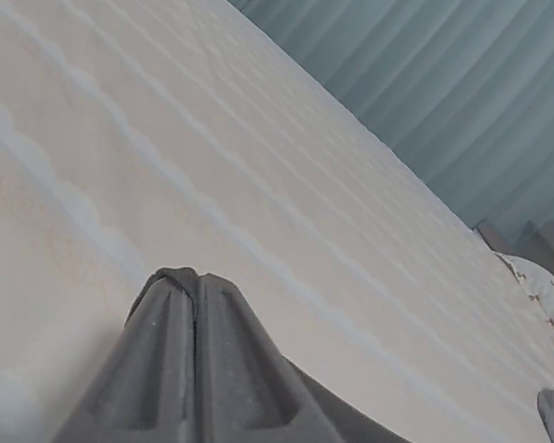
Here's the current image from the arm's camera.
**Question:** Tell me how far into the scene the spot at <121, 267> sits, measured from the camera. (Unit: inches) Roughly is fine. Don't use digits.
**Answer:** Six inches

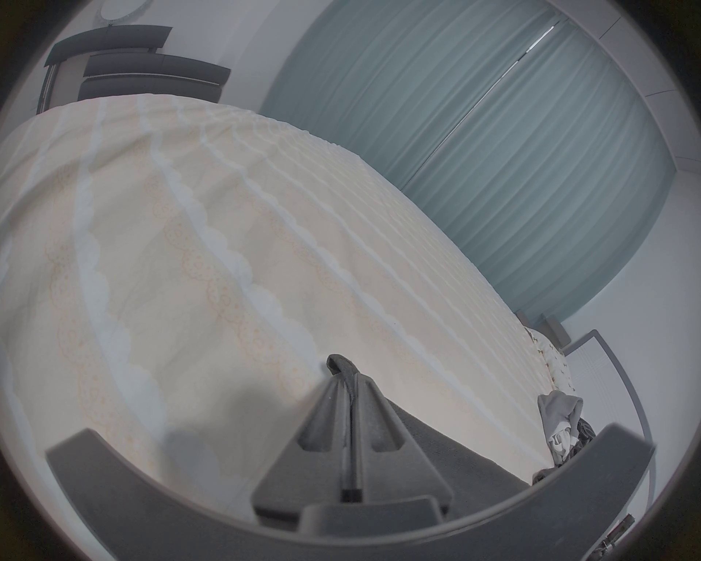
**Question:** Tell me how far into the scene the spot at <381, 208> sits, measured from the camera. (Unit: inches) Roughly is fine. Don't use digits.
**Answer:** Sixteen inches

